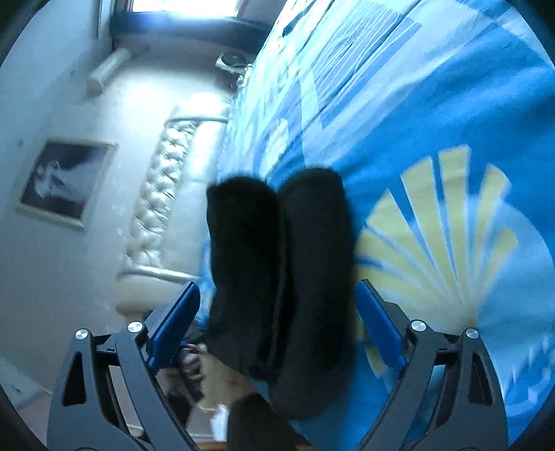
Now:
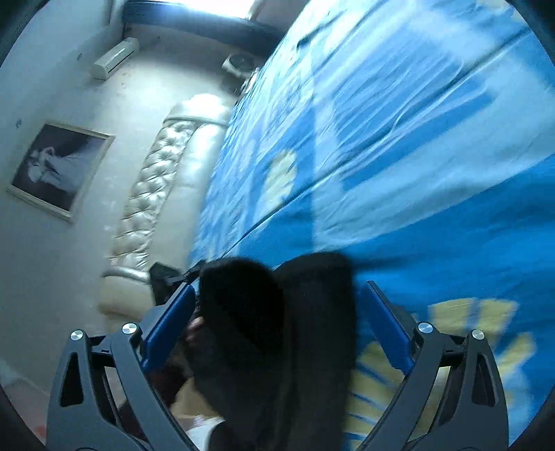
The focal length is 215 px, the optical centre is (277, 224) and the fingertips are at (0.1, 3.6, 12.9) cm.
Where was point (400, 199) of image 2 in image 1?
[363, 114]
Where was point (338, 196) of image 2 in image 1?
[320, 133]
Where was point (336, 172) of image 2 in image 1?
[318, 117]
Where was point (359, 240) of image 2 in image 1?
[339, 155]
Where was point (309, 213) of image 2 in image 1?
[301, 155]
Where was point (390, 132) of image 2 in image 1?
[353, 75]
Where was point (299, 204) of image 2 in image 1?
[293, 151]
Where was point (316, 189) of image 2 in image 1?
[304, 136]
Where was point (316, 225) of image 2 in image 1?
[307, 160]
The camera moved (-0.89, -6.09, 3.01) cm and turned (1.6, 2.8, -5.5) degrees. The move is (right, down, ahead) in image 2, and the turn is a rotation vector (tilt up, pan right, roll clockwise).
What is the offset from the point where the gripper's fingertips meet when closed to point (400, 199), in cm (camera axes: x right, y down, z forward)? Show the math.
Same point in image 1: (363, 114)
Lens distortion: too large to triangulate
Estimated depth ≈ 12.0 cm
Right of the camera ≈ 7.8 cm
Down from the camera ≈ -1.6 cm
Offset = (right, down, depth) - fingertips = (7.8, -1.6, 12.0) - (0.1, 3.6, 12.9) = (7.7, -5.2, -0.9) cm
Would the fingertips close on that exact spot? no
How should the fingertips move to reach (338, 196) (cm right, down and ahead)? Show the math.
Same point in image 1: (320, 133)
Lens distortion: too large to triangulate
Estimated depth ≈ 18.0 cm
Right of the camera = (x - centre x) · depth / focal length = (338 - 277) · 18.0 / 215 = 5.1 cm
Down from the camera = (y - centre y) · depth / focal length = (196 - 224) · 18.0 / 215 = -2.3 cm
Offset = (right, down, depth) - fingertips = (5.1, -2.3, 18.0) - (0.1, 3.6, 12.9) = (5.0, -5.9, 5.1) cm
Would the fingertips close on that exact spot? no
